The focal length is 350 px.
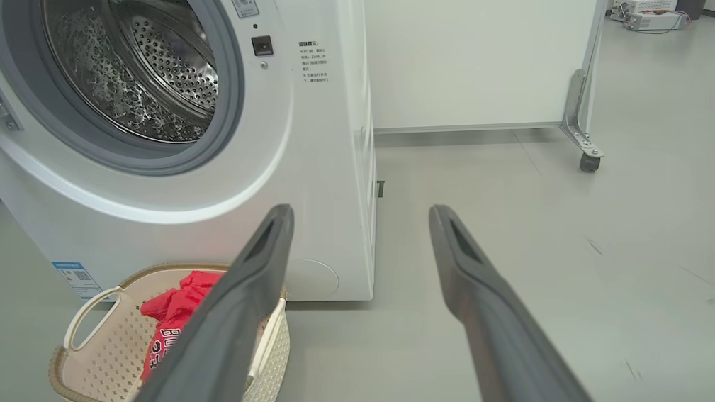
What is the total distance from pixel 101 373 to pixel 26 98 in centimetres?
38.6

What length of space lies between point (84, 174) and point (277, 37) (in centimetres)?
35.6

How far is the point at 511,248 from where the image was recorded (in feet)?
2.36

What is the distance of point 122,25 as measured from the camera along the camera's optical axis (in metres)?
0.71

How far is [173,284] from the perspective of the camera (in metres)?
0.55

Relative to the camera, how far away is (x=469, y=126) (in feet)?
3.48

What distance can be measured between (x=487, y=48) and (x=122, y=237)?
941 mm

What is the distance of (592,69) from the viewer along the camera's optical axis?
941 millimetres

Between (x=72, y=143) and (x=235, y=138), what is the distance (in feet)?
0.77

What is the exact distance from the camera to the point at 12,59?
0.41 meters

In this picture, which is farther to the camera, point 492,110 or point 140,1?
point 492,110

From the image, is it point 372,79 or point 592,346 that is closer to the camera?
point 592,346

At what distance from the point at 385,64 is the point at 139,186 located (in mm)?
722

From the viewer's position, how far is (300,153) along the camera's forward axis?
1.435 ft

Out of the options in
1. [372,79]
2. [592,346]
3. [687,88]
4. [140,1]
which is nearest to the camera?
[592,346]

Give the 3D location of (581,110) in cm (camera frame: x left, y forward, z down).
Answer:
(-63.5, 99.7, -25.6)

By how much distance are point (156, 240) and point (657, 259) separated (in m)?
0.90

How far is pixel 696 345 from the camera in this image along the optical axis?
1.673 ft

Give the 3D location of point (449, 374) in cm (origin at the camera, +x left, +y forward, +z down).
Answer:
(-13.7, 51.0, 25.9)

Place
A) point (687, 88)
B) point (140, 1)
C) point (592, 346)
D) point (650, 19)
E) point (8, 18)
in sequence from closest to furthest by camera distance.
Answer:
point (8, 18)
point (592, 346)
point (140, 1)
point (687, 88)
point (650, 19)

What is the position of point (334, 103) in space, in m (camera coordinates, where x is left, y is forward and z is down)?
(0.027, 0.402, -0.113)

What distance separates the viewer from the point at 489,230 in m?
0.78

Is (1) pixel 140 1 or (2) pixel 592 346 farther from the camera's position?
(1) pixel 140 1
